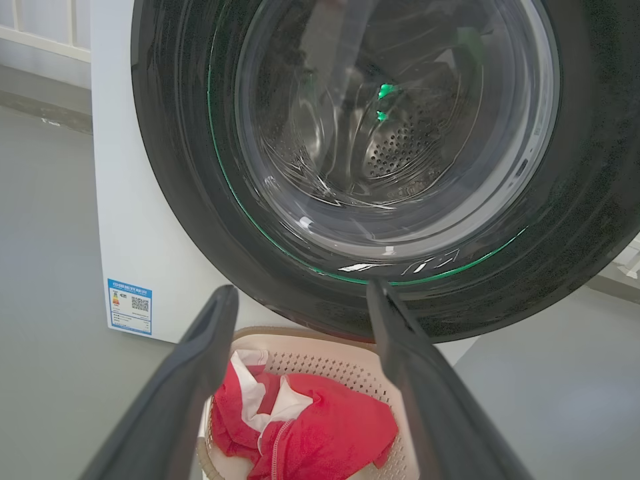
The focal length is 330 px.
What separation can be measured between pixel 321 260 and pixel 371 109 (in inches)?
6.94

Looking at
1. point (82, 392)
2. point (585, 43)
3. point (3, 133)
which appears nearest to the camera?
point (585, 43)

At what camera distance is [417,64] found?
318mm

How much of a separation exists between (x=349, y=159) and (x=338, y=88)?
3.08 inches

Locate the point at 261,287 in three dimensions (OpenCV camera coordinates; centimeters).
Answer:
(-6.8, 5.5, 38.1)

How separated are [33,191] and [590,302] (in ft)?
5.610

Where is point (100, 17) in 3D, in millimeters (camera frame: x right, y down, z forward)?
(-199, -202, 274)

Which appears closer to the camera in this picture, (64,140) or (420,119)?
(420,119)

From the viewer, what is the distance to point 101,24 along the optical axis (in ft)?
0.915

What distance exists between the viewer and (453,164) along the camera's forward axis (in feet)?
1.198

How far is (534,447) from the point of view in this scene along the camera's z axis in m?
0.590

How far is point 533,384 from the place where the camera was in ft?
2.385

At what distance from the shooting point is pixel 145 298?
465 millimetres

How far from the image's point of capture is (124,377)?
46.5 centimetres

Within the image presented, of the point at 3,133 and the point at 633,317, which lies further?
the point at 633,317

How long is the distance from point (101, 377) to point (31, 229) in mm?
388

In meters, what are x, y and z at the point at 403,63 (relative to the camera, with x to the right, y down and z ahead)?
(0.084, -0.176, 0.318)

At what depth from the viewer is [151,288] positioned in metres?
0.454

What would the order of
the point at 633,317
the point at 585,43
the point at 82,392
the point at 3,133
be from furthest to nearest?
the point at 633,317 > the point at 3,133 > the point at 82,392 > the point at 585,43

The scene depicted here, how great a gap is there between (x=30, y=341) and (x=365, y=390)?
1.661ft

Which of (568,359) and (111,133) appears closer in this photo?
(111,133)

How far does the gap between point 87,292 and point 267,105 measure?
1.574 feet

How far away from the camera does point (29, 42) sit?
82.8cm
